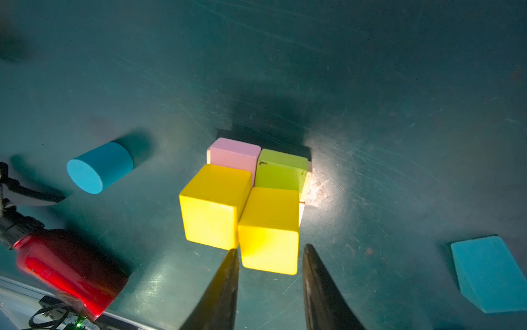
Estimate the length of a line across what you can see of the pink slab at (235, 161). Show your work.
Physical size ~ 3.2 cm
Edge pixels: (206, 155), (256, 166)
Size in pixels = sqrt((256 - 206)**2 + (166 - 155)**2) = 51 px
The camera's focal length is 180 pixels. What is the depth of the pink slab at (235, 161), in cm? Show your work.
Depth = focal length * physical size / size in pixels = 180 * 3.2 / 51 = 11.3 cm
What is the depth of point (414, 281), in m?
0.164
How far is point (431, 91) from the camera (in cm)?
10.4
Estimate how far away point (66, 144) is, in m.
0.175
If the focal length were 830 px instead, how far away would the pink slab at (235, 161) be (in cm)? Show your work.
Depth = focal length * physical size / size in pixels = 830 * 3.2 / 51 = 52.1 cm
